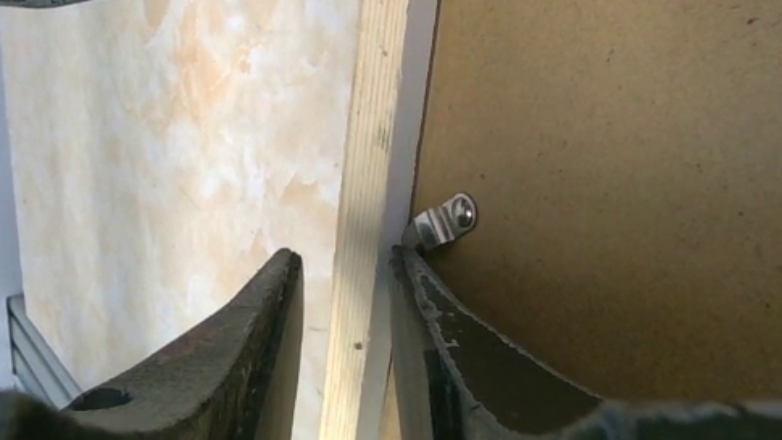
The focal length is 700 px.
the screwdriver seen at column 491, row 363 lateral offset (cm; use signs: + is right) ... Screwdriver not found.
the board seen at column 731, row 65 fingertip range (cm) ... 8.4
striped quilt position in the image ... Not found.
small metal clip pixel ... column 444, row 223
